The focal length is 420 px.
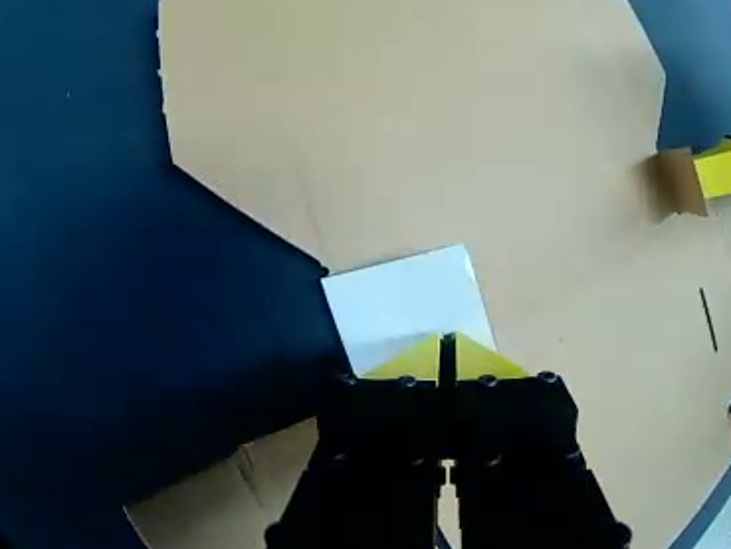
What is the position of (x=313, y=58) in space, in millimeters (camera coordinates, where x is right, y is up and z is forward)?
(-20, 71, 126)

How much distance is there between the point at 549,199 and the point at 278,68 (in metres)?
0.113

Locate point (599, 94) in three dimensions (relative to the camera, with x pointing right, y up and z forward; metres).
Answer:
(0.113, 0.085, 0.166)

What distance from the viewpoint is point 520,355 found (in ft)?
0.463

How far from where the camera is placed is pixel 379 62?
0.134m

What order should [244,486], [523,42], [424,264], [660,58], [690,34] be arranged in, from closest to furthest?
[244,486], [424,264], [523,42], [660,58], [690,34]

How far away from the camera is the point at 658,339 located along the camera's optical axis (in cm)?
16.5

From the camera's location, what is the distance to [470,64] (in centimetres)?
14.5

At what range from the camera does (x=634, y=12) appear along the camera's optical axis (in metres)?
0.192

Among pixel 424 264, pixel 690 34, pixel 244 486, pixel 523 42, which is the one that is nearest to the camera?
pixel 244 486

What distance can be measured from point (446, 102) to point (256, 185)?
7.5cm

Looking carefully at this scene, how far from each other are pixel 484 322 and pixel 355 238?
0.170ft

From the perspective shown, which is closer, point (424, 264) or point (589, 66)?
point (424, 264)

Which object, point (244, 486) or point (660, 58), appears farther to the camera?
point (660, 58)

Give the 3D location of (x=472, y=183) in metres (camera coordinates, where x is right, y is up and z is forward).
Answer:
(0.037, 0.032, 0.141)

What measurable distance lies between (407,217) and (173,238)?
0.240 feet

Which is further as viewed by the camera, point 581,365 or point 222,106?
point 581,365

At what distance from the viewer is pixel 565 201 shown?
154 mm

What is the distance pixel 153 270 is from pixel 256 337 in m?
0.035

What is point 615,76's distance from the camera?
17.2 centimetres

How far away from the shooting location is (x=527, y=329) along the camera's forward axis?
0.143 metres

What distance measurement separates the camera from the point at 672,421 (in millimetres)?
166

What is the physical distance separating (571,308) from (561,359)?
21 millimetres
